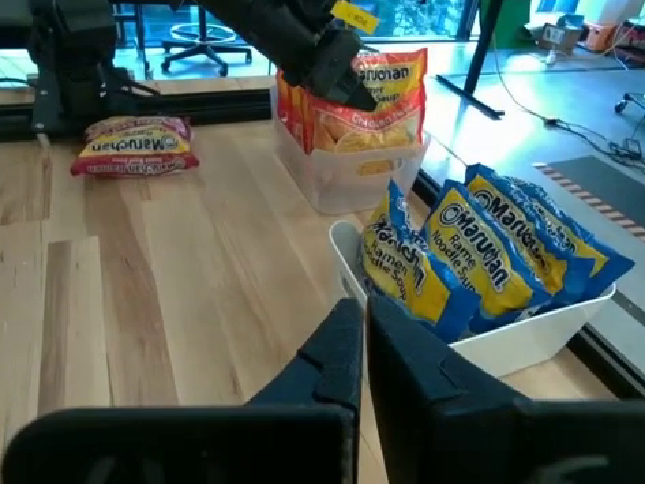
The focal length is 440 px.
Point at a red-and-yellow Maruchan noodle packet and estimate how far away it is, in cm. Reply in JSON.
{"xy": [139, 145], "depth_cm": 50.8}
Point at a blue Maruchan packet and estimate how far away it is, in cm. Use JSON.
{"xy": [405, 274], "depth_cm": 30.7}
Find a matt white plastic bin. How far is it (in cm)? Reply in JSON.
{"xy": [521, 345], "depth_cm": 32.0}
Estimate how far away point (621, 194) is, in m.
2.327
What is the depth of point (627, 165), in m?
2.606
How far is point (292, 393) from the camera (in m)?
0.061
